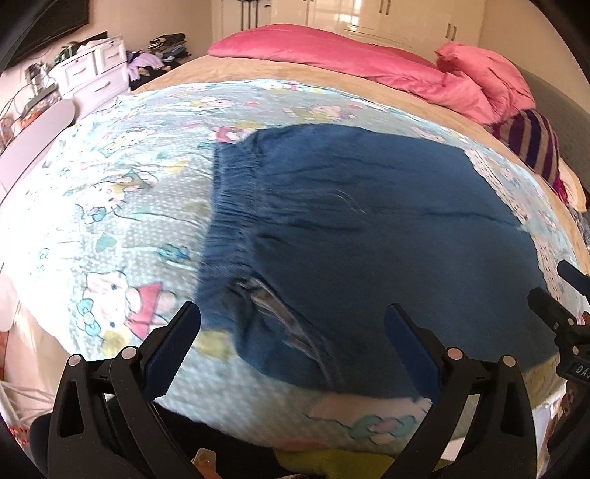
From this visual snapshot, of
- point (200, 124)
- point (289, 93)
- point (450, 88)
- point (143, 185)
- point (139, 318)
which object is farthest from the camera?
point (450, 88)

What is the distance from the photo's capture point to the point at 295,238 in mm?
176

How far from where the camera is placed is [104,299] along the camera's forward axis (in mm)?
141

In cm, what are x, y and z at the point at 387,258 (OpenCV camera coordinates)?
(7.8, 1.3, 17.5)

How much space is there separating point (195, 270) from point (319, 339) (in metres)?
0.11

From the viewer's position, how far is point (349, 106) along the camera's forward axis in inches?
16.01

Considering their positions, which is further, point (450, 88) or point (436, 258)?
point (450, 88)

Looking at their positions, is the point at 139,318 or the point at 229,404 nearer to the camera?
the point at 229,404

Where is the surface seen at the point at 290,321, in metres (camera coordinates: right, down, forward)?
(-0.002, 0.047, 0.130)

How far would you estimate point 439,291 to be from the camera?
161 mm

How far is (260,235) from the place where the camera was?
0.545 ft

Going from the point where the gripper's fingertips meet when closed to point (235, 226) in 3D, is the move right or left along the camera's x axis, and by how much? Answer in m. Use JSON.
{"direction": "left", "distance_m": 0.044}

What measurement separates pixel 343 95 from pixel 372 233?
43.1 cm

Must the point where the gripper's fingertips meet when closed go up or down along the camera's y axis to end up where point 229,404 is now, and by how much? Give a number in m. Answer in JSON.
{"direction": "down", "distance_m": 0.070}

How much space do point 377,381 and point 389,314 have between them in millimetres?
58

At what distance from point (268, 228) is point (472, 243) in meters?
0.22

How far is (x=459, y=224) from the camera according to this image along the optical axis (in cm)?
20.9

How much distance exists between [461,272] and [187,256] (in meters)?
0.25

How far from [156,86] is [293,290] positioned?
2.676 ft

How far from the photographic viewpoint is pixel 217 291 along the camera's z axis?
0.14 meters

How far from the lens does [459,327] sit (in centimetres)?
14.1

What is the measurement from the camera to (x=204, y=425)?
0.10 meters

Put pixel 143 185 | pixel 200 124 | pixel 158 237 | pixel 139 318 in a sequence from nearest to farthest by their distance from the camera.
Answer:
pixel 139 318, pixel 158 237, pixel 143 185, pixel 200 124

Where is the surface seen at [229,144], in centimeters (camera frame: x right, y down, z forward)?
(-7.4, -11.4, 24.1)

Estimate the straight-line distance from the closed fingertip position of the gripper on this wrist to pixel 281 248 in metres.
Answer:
0.05

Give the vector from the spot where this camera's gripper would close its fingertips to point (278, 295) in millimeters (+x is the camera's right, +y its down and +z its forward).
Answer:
(-9, -2, 5)

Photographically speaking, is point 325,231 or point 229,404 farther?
point 325,231
